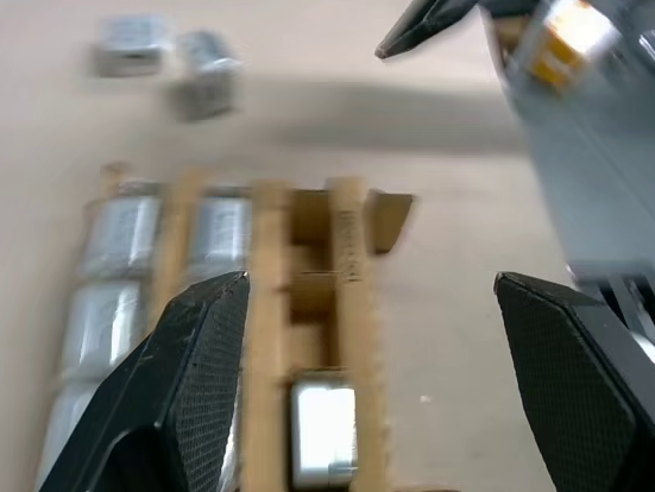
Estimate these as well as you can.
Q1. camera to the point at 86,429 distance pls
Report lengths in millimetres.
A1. 60 mm.

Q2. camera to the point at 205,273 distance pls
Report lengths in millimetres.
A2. 209 mm.

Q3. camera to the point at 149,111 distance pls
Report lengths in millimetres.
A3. 328 mm.

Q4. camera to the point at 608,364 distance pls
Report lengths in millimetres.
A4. 65 mm.

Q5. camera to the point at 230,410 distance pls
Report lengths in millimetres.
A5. 88 mm.

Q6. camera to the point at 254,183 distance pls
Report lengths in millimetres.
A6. 249 mm.

